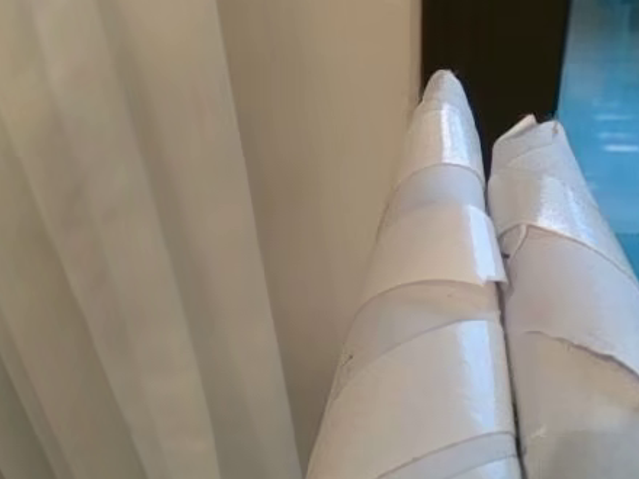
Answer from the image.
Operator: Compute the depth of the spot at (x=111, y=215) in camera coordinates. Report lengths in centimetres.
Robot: 49.9 centimetres
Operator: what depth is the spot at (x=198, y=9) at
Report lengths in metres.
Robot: 0.473 metres
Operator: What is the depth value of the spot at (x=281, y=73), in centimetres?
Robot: 59.1 centimetres
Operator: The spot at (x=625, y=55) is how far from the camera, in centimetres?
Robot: 73.5 centimetres
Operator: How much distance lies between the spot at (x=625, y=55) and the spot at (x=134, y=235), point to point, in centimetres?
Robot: 43.3 centimetres
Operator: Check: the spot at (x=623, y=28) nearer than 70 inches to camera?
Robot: yes
